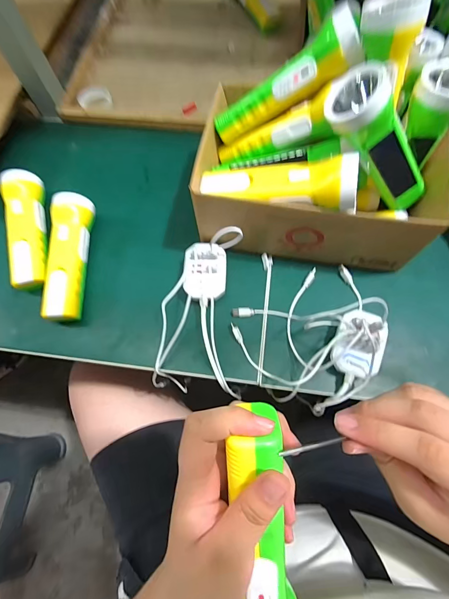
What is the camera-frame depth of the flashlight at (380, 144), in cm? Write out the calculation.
Edges: (354, 66), (400, 210)
Physical span parallel to the image plane ≈ 15.4 cm
Span in the image = √((400 − 354)² + (210 − 66)²) = 151 px
Focal length ≈ 310 px
Distance from the camera = focal length × physical span ÷ span in the image = 310 × 15.4 ÷ 151 = 31.6 cm
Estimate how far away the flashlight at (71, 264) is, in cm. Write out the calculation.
Edges: (75, 192), (63, 321)
Physical span parallel to the image plane ≈ 17.3 cm
Span in the image = √((75 − 63)² + (321 − 192)²) = 130 px
Distance from the camera = focal length × physical span ÷ span in the image = 310 × 17.3 ÷ 130 = 41.3 cm
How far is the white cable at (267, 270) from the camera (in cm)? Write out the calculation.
Edges: (266, 253), (262, 384)
Physical span parallel to the image plane ≈ 16.8 cm
Span in the image = √((266 − 262)² + (384 − 253)²) = 131 px
Distance from the camera = focal length × physical span ÷ span in the image = 310 × 16.8 ÷ 131 = 39.8 cm
